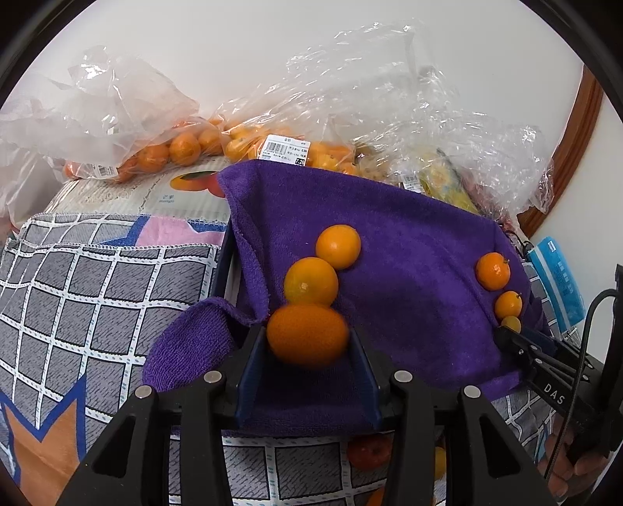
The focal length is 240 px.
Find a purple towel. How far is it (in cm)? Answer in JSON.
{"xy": [412, 287], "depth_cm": 18.9}
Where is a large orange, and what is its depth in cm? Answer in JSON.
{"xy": [308, 336], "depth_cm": 9.7}
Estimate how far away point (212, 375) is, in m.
0.074
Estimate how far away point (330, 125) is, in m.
0.249
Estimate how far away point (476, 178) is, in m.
0.251
